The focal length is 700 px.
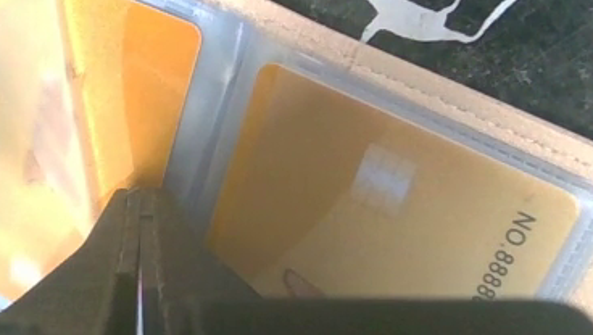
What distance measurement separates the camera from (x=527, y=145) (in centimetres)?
11.9

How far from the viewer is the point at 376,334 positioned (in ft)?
0.118

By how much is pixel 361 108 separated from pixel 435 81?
1.3 cm

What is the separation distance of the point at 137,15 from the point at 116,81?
0.015 metres

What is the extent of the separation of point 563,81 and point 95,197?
0.094 metres

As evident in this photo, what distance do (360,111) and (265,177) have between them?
22 millimetres

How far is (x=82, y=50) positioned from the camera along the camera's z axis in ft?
0.463

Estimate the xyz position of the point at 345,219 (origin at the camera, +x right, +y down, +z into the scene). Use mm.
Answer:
(8, 9, 130)

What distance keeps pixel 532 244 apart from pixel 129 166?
0.077m

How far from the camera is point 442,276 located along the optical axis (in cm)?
12.6

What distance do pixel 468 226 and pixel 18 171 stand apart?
0.099m

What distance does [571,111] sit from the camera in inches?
4.67

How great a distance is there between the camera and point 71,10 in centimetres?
13.9

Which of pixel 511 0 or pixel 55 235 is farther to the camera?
pixel 55 235

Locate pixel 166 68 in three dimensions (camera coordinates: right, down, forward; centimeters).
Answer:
(-2.6, -2.0, 13.6)

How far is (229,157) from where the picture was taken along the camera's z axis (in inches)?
5.38

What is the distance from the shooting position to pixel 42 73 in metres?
0.146

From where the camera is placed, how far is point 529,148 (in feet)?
0.391

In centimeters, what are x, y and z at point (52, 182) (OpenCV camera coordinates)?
(-5.6, 0.4, 15.4)

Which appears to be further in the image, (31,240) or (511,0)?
(31,240)
